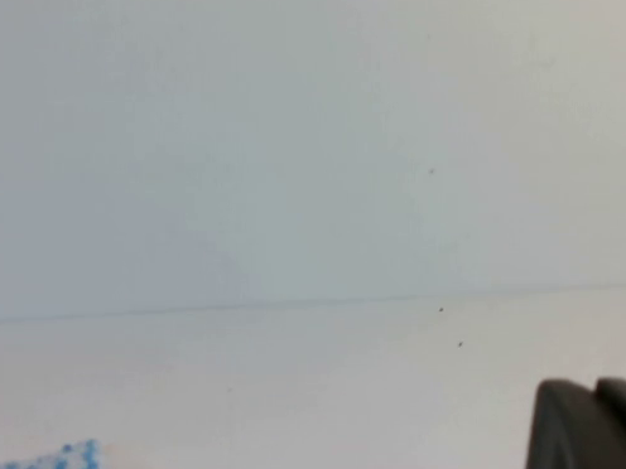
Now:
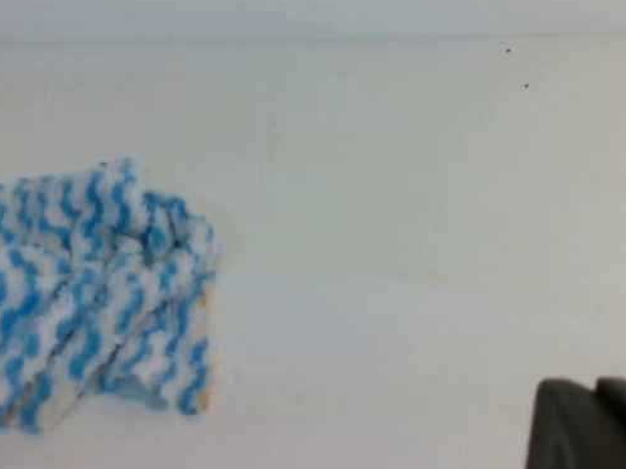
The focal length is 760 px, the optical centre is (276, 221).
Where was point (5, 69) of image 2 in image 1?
out of view
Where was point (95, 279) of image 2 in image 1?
out of view
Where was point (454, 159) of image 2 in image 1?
[401, 423]
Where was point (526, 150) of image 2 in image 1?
[467, 412]
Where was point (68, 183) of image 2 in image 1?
out of view
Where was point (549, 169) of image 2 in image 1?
[489, 431]
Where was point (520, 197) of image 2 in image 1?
[464, 462]
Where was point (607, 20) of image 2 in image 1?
[529, 279]
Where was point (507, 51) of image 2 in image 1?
[440, 309]
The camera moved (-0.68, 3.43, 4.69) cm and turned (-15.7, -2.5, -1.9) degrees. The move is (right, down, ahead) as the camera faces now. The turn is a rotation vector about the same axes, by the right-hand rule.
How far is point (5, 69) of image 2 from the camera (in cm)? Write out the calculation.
In image 1: out of view, so can't triangulate
Depth ≈ 53.6 cm
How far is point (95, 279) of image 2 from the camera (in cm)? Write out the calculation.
In image 1: out of view, so can't triangulate
Depth ≈ 35.5 cm
